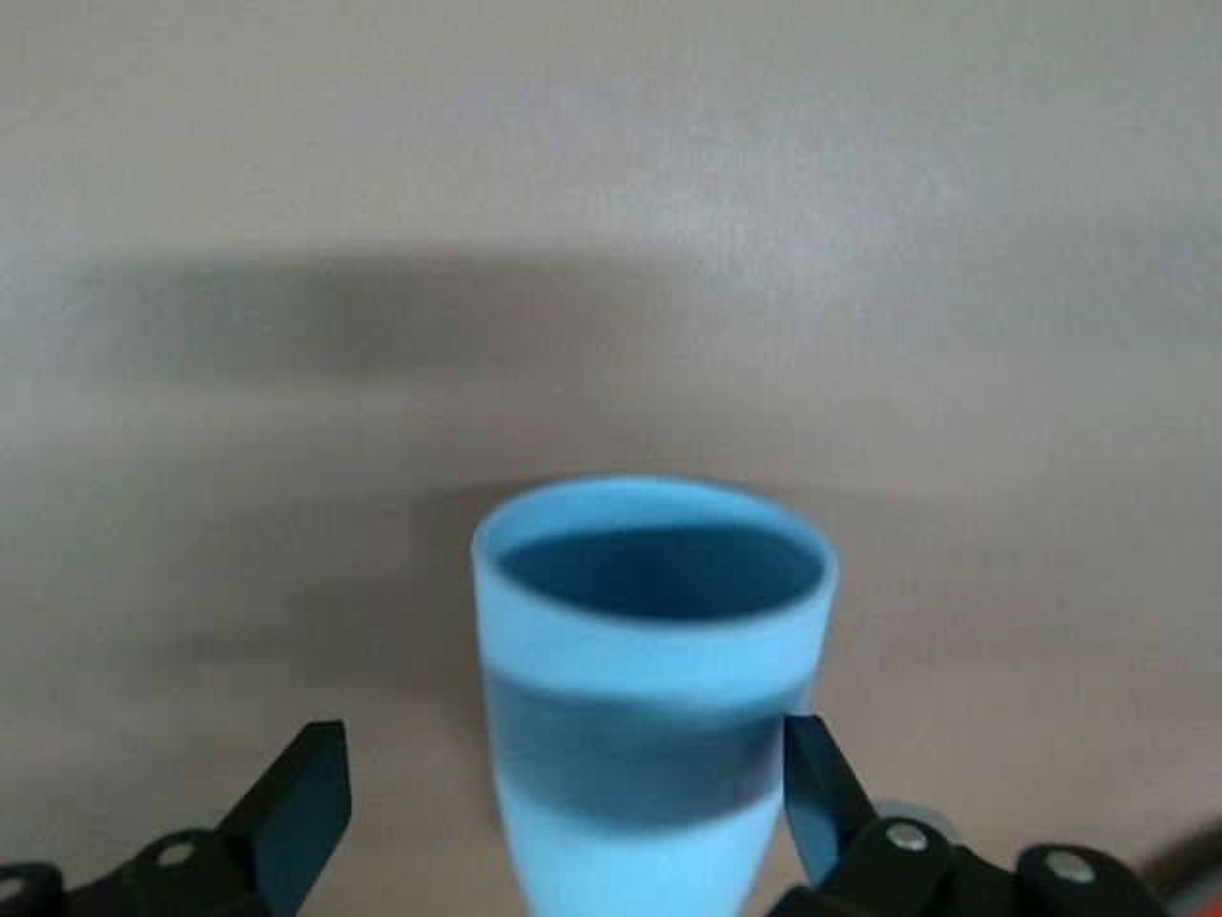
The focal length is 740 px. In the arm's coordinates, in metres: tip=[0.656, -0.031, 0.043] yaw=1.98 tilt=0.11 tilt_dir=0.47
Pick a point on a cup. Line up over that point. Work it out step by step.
Cup: pixel (642, 717)
Spot straight below the gripper: (567, 730)
Error right in the image ≈ 0.015 m
Error up in the image ≈ 0.015 m
Image right, in the arm's axes = (cos(yaw), sin(yaw)) = (cos(1.98), sin(1.98)) = (-0.398, 0.917)
Image up, in the arm's axes = (-sin(yaw), cos(yaw)) = (-0.917, -0.398)
Move = error right · image right + error up · image up = 0.015 · (-0.398, 0.917) + 0.015 · (-0.917, -0.398) = (-0.020, 0.008) m
Goal = tip + move = (0.656, -0.031) + (-0.020, 0.008) = (0.636, -0.023) m
Distance to move = √((-0.020)² + 0.008²) = 0.022 m
Lined up to begin with (within 0.02 m)? 0.022 ≥ 0.02, so no
